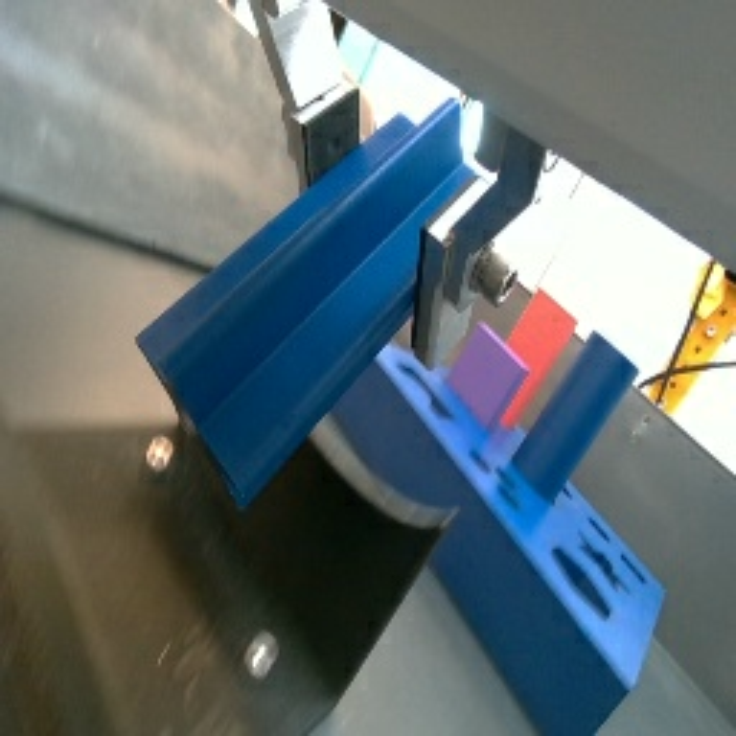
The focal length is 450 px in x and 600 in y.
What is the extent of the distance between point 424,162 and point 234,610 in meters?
0.133

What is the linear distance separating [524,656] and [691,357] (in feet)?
1.410

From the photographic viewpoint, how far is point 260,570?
0.594 feet

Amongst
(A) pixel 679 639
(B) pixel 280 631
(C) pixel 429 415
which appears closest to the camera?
(B) pixel 280 631

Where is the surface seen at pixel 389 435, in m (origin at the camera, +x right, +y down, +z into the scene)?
(0.021, 0.035, 0.313)

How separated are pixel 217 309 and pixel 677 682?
503mm

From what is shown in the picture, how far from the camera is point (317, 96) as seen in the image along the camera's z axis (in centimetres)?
13.0

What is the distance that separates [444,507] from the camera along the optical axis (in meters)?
0.282

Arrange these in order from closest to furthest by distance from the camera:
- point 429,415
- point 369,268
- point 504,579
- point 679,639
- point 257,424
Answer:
1. point 257,424
2. point 369,268
3. point 504,579
4. point 429,415
5. point 679,639

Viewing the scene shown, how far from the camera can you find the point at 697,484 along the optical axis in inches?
18.31

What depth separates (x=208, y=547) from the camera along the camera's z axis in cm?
17.5

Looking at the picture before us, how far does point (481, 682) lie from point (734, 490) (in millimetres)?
382

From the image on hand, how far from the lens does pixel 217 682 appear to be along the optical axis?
0.141 metres

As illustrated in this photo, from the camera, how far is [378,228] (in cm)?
13.0

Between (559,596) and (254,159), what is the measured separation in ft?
1.242

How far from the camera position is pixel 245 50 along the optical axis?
0.444m

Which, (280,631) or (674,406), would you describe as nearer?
(280,631)

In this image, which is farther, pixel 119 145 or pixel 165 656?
pixel 119 145

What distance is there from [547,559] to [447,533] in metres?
0.059

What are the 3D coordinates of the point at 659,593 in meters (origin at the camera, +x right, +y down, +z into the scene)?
(0.252, 0.142, 0.373)

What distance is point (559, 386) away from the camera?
347 millimetres

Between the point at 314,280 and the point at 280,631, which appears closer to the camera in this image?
the point at 314,280

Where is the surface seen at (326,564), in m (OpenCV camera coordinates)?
(-0.012, 0.055, 0.167)
